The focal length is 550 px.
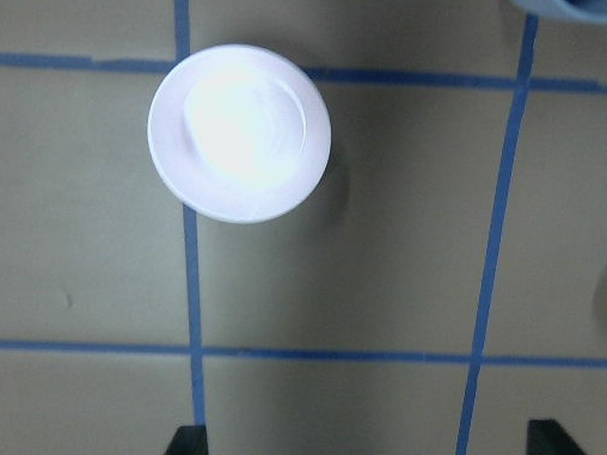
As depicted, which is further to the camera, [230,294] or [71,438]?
[71,438]

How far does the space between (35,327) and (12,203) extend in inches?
4.28

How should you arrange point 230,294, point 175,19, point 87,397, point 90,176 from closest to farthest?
point 175,19 → point 90,176 → point 230,294 → point 87,397

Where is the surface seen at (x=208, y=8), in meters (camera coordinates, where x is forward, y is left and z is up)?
(0.385, 0.065, 0.150)

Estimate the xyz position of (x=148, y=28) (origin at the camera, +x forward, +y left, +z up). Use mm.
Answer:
(390, 107, 138)

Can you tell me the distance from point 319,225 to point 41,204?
0.706 feet

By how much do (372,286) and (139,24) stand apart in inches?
10.25

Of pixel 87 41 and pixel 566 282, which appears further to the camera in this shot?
pixel 566 282

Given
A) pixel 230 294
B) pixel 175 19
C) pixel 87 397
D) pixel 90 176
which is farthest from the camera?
pixel 87 397

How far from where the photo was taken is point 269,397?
48.8 centimetres

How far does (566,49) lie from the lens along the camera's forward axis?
0.39 metres

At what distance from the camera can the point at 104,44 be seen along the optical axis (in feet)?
1.29

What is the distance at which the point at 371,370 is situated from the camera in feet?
1.56

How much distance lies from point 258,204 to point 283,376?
0.552 feet

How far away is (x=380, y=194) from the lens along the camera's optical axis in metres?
0.42

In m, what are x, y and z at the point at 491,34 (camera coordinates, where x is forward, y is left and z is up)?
(0.385, -0.131, 0.135)

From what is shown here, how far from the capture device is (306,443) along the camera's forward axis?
1.653 ft

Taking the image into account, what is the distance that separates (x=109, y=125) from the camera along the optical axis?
0.41m

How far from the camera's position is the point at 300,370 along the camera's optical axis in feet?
1.57

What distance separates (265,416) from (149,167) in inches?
9.47

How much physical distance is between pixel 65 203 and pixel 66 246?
36mm

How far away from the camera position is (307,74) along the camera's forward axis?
1.301 ft

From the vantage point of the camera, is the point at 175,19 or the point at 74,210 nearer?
the point at 175,19
